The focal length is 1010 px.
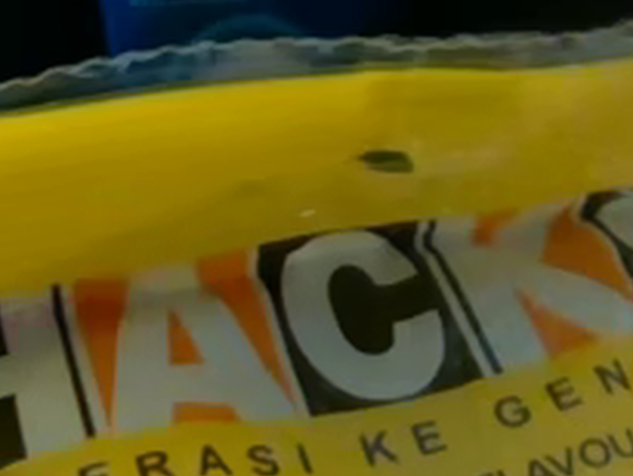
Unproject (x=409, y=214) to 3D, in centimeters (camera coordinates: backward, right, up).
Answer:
(-9.4, 0.8, 0.2)

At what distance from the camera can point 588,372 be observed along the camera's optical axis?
9.6 cm

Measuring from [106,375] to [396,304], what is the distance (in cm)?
2.7

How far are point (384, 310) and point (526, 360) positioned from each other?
1.4 centimetres

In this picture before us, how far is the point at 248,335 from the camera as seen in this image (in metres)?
0.091

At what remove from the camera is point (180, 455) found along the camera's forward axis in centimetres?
8.9

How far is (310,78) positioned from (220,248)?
18mm

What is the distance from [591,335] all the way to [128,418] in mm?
44

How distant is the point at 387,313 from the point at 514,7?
3.50 inches

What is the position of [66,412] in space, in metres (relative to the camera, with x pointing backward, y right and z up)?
(-0.087, -0.022, -0.016)

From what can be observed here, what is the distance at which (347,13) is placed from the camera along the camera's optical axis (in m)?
0.145

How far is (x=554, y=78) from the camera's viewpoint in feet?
0.289

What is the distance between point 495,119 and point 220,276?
2.8 cm

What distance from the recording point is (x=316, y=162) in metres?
0.086

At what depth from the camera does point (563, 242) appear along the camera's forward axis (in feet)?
0.323

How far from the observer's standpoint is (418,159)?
89 millimetres

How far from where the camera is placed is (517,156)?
3.64 inches

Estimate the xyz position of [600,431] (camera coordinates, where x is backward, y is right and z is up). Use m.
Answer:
(-0.095, 0.027, -0.018)
